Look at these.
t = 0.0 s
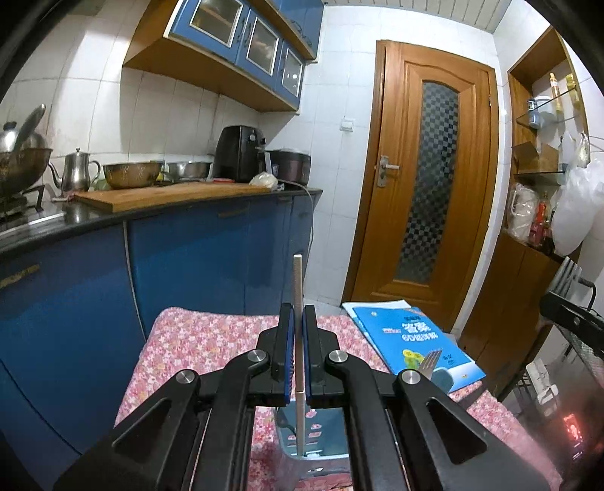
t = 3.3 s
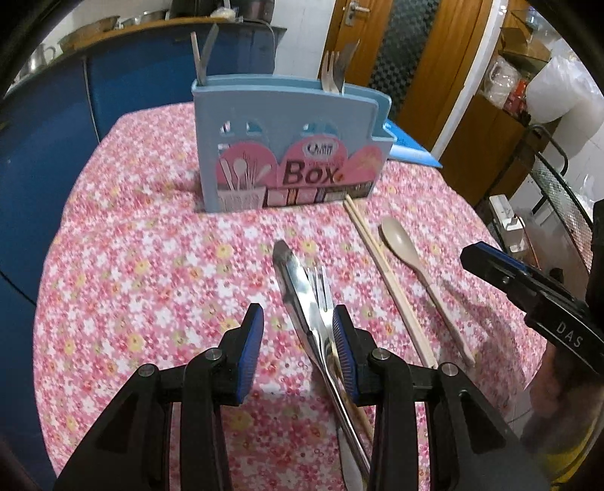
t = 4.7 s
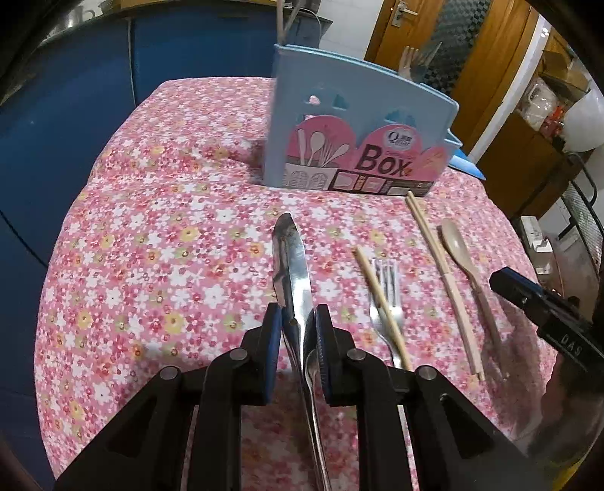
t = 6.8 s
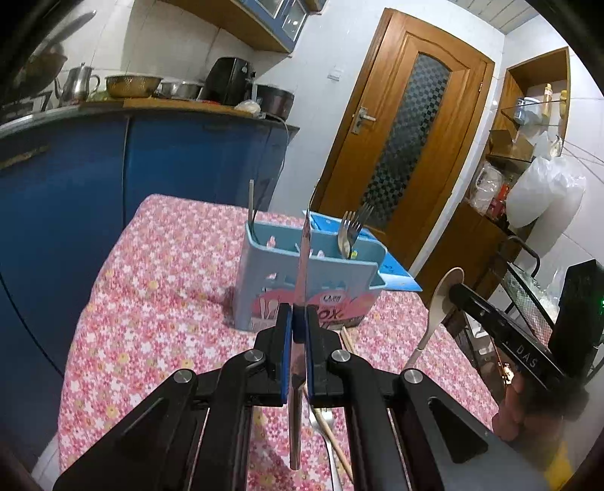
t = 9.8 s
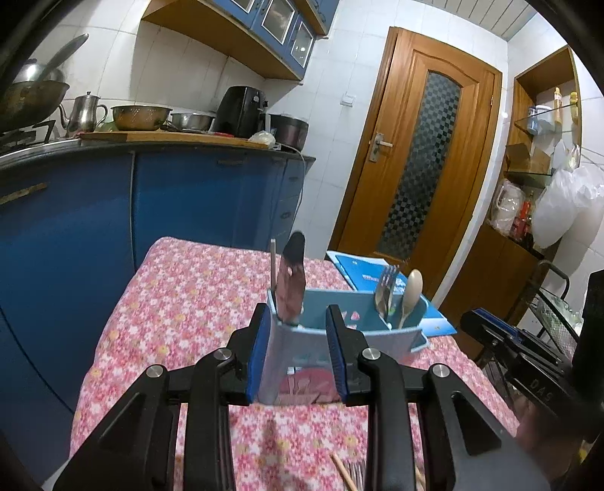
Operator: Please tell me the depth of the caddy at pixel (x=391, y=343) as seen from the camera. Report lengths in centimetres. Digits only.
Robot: 19.0
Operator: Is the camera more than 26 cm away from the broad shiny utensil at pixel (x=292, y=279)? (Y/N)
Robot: N
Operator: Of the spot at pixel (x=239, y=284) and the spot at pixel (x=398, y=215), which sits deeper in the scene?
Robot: spot at pixel (x=398, y=215)
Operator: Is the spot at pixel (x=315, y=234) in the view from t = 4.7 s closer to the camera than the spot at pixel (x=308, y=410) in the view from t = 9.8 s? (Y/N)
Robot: Y
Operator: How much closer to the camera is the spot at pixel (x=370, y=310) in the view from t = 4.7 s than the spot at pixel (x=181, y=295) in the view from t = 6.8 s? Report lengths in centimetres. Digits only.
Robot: 12.5
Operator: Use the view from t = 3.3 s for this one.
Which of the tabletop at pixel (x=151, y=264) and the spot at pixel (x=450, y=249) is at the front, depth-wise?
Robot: tabletop at pixel (x=151, y=264)
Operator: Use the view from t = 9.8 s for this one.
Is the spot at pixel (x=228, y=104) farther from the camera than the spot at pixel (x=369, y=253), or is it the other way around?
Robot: spot at pixel (x=369, y=253)
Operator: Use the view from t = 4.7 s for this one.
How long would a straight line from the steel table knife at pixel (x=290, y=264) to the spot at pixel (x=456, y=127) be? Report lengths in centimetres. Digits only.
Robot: 155.4
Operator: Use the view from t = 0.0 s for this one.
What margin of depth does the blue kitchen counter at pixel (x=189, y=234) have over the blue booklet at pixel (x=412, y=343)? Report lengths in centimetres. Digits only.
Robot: 15.4
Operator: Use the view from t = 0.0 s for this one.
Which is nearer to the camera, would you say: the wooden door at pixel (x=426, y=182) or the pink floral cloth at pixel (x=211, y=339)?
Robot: pink floral cloth
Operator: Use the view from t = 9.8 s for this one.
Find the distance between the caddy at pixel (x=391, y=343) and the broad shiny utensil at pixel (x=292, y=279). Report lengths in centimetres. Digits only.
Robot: 12.0
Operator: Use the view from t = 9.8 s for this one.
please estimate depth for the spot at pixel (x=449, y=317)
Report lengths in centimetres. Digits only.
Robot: 123.1
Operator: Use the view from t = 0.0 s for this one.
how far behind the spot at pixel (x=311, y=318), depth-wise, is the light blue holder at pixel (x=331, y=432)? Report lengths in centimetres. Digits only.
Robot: 7.1
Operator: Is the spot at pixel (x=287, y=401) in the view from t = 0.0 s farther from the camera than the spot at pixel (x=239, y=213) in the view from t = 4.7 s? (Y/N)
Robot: N
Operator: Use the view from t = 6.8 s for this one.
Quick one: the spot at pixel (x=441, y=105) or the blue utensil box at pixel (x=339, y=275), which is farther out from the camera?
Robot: spot at pixel (x=441, y=105)
